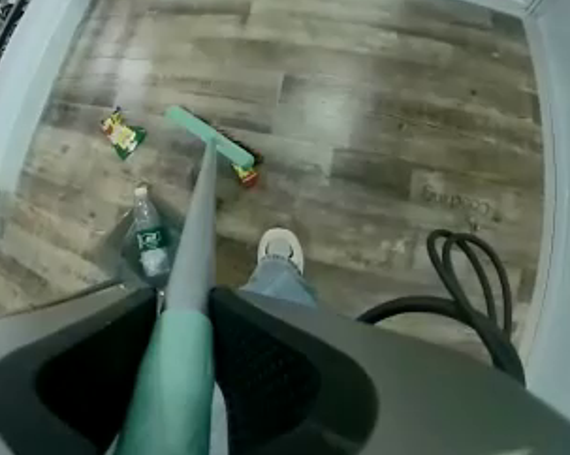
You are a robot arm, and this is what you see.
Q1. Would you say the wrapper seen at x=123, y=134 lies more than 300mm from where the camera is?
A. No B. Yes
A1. B.

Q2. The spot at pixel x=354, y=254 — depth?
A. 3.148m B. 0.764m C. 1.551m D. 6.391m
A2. B.

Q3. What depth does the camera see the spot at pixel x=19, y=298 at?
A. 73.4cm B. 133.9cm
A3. A.

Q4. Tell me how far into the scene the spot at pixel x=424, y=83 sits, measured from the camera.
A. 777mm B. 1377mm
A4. A.

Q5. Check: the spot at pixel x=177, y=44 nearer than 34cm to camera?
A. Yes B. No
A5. B.

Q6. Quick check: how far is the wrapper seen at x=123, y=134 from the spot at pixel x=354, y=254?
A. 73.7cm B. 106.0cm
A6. A.

